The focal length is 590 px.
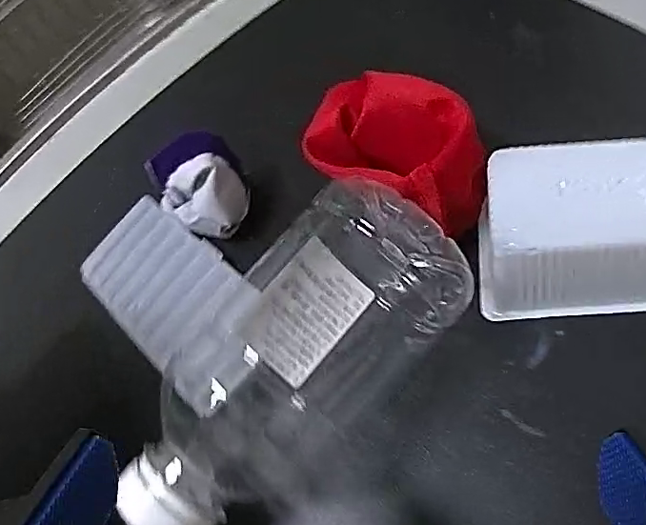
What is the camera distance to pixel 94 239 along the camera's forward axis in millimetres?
285

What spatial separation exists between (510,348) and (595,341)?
3.0 centimetres

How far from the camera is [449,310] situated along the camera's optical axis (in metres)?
0.17

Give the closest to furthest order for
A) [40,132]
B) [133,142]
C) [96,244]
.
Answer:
[96,244] → [133,142] → [40,132]

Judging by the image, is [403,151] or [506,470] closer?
[506,470]

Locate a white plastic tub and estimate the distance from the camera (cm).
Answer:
[593,231], 16.0 cm

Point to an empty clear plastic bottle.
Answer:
[297,326]

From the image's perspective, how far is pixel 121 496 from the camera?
0.16m

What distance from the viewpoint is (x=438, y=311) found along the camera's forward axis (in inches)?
6.66

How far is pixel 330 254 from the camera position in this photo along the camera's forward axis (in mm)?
169

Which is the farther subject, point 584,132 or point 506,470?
point 584,132

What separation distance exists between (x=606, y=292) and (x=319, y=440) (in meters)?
0.10

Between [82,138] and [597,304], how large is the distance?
0.983ft

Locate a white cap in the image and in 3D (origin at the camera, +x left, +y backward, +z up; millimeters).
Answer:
[161, 512], at (48, -156, -73)

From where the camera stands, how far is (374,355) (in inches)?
6.44

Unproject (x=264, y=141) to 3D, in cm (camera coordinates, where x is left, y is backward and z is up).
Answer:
(2.8, -27.7, 5.8)

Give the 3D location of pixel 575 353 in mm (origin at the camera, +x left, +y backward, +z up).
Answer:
(-84, -181, -30)

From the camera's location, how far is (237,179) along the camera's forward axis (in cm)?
24.1

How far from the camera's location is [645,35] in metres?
0.24

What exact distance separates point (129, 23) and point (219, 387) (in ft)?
1.99
